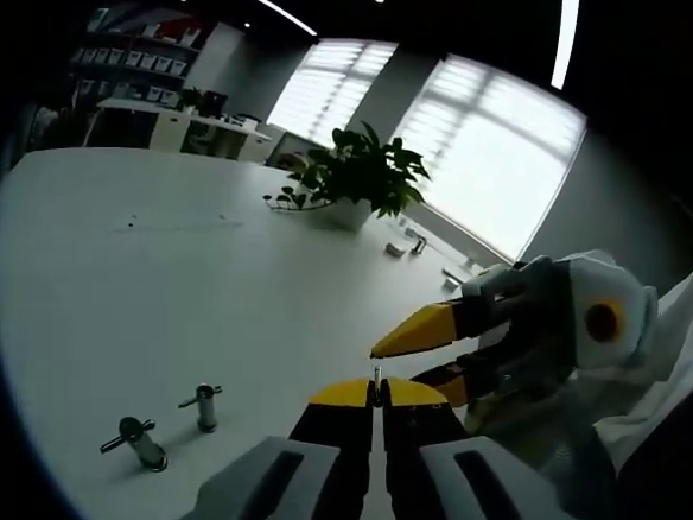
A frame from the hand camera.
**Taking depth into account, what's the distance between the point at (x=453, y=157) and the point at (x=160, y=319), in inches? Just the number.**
101.8

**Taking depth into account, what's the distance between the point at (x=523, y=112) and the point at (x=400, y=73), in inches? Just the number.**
58.1

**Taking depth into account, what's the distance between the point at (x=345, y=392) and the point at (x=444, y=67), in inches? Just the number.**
127.0

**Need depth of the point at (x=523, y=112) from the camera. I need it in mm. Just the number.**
1738

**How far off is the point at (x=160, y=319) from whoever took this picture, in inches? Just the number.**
9.0

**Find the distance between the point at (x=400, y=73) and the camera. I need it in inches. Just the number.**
91.5

